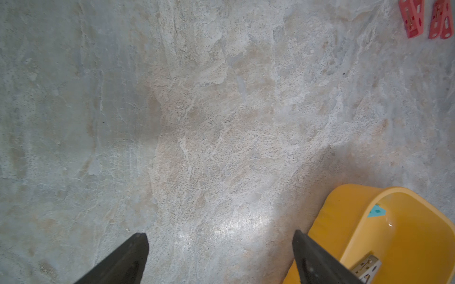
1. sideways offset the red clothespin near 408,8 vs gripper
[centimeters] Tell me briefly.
27.4 centimeters right.
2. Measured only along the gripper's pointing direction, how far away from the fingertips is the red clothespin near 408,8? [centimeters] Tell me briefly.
Roughly 23.4 centimeters.
